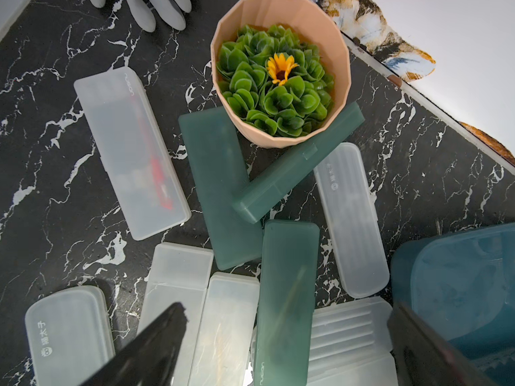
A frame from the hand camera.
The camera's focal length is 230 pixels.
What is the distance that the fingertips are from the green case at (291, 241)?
roughly 175 mm
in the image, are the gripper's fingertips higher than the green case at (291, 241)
no
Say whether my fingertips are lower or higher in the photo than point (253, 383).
higher
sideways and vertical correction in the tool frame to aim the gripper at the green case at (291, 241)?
right by 2 mm and down by 89 mm
